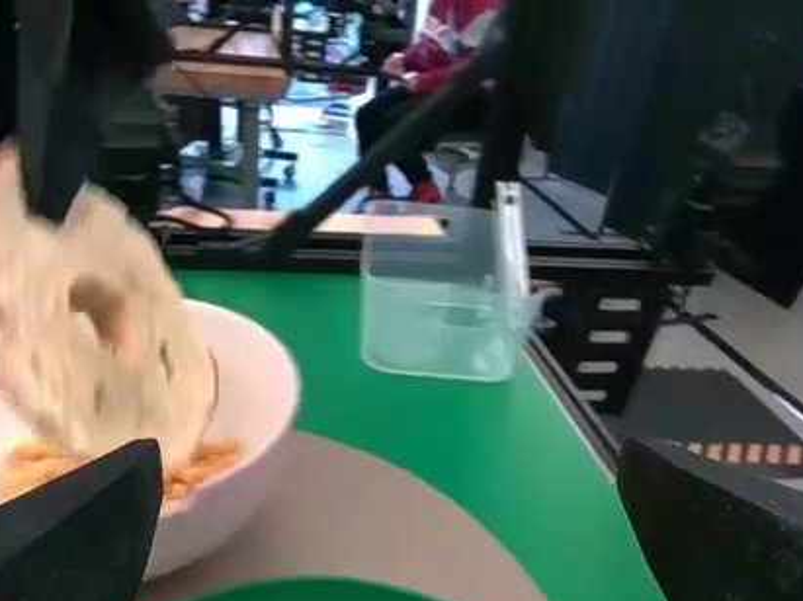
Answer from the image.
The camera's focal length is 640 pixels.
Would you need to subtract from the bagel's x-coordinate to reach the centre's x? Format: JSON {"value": "no"}
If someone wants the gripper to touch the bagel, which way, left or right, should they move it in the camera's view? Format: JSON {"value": "left"}
